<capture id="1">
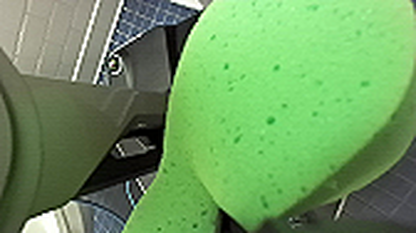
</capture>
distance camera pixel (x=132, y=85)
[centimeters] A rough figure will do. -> 58
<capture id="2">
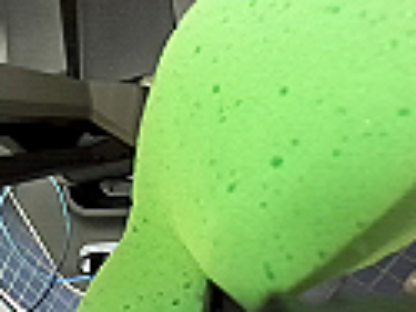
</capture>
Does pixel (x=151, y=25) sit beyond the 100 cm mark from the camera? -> Nope.
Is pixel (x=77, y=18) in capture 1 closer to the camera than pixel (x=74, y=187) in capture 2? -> Nope.
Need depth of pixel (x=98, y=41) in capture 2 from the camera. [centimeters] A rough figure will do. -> 47
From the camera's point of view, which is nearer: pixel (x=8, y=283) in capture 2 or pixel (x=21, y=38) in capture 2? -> pixel (x=21, y=38) in capture 2
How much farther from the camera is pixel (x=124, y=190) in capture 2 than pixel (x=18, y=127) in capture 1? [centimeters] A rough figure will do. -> 38
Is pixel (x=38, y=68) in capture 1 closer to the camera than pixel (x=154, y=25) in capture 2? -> Nope.
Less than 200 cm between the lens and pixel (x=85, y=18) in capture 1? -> Yep.
